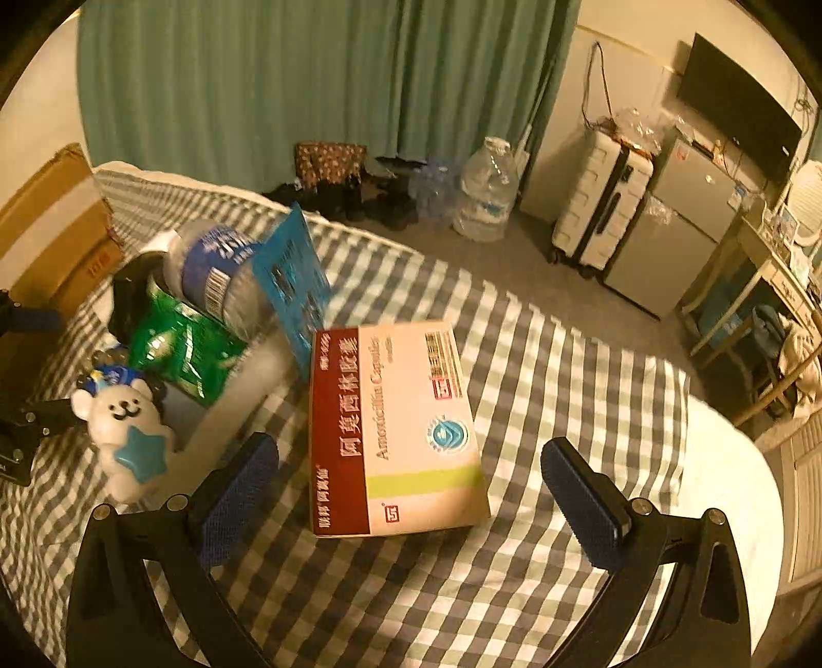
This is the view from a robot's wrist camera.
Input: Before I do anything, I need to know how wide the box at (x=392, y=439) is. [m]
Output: 0.074 meters
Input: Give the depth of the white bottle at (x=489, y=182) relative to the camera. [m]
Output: 1.076 meters
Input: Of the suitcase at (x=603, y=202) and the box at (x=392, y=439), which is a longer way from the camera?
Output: The suitcase
